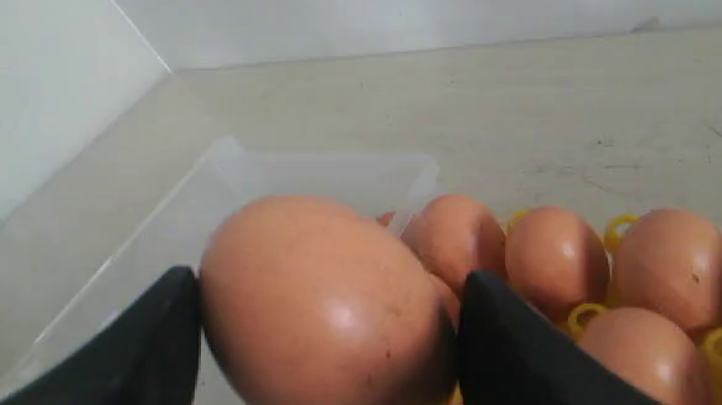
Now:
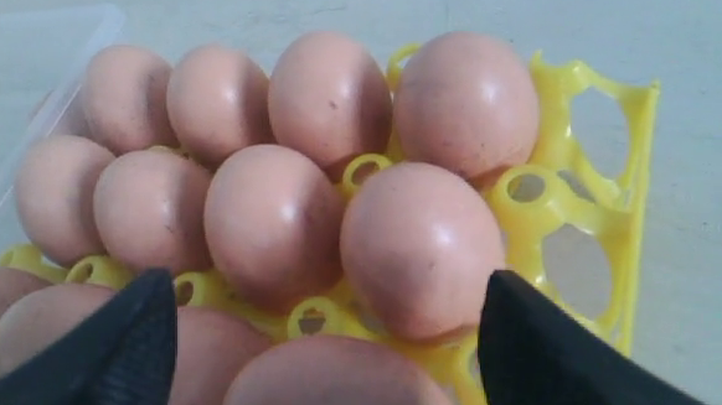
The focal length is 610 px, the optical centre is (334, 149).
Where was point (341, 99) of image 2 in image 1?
[703, 274]
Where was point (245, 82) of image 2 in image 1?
[585, 242]
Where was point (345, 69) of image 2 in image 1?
[706, 247]
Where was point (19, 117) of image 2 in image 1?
hidden
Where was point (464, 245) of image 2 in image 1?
out of view
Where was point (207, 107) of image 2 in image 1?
[553, 261]
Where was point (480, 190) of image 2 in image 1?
out of view
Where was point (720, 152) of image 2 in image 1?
out of view
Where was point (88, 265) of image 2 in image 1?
hidden
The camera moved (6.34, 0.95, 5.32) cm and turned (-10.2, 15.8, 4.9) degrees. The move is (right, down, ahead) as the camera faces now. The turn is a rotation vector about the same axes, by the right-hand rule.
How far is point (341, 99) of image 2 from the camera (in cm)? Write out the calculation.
In image 1: (703, 274)
Lens distortion: small
With the camera's turn undone = (703, 274) rotated by (10.2, -15.8, -4.9) degrees = (502, 134)
Disparity in x = 502 − 341 = 161 px
Pixels from centre = 502 − 334 = 168 px
Depth = (focal length × move right − pixels from centre × move ahead) ÷ disparity = (610 × 6.34 − 168 × 5.32) ÷ 161 = (3867.4 − 893.76) ÷ 161 = 2973.64 ÷ 161 = 18.5 cm
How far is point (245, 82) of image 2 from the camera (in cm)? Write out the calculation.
In image 1: (585, 242)
Lens distortion: small
With the camera's turn undone = (585, 242) rotated by (10.2, -15.8, -4.9) degrees = (405, 116)
Disparity in x = 405 − 245 = 160 px
Pixels from centre = 405 − 334 = 71 px
Depth = (focal length × move right − pixels from centre × move ahead) ÷ disparity = (610 × 6.34 − 71 × 5.32) ÷ 160 = (3867.4 − 377.72) ÷ 160 = 3489.68 ÷ 160 = 21.8 cm
